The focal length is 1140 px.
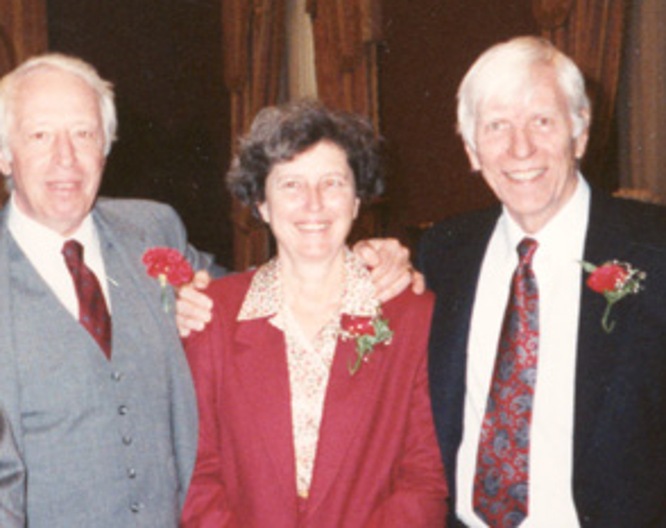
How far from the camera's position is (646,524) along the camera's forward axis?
1964 millimetres

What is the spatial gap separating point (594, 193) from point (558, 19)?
4.52m

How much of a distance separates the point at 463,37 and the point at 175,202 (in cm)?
320

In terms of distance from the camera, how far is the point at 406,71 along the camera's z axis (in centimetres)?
751

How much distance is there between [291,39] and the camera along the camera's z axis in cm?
863

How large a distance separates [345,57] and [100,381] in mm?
5723

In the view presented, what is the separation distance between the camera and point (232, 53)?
29.2 feet

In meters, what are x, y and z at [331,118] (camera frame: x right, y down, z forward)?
(0.00, -0.28, 2.25)

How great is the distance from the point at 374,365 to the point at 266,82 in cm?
666

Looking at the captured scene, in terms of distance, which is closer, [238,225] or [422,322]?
[422,322]

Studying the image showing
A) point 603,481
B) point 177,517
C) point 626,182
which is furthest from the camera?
point 626,182

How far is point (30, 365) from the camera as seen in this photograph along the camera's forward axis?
2.19 meters

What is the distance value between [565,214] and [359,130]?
1.45ft

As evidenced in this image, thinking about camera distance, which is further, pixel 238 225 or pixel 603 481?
pixel 238 225

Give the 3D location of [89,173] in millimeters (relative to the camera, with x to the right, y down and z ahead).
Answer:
(-502, -187, 2318)

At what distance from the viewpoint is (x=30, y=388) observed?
2.18 metres

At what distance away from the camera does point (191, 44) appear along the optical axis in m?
9.45

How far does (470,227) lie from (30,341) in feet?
2.94

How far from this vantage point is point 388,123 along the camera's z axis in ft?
25.1

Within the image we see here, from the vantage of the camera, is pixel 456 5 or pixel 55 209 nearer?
pixel 55 209

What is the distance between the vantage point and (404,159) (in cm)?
759

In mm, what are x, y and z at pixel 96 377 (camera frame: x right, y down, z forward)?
(-471, 225, 2236)

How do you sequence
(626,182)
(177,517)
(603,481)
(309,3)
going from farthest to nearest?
(309,3), (626,182), (177,517), (603,481)
